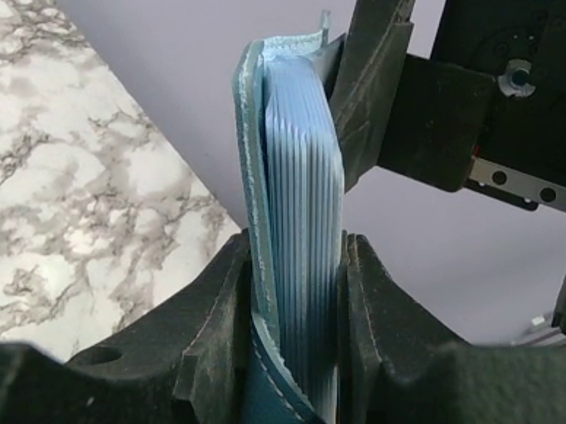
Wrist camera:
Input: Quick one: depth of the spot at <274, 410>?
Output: 9.9cm.
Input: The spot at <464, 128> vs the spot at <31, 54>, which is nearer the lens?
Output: The spot at <464, 128>.
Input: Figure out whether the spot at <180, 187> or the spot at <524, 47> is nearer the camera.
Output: The spot at <524, 47>.
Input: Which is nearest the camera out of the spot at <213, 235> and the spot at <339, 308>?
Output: The spot at <339, 308>.
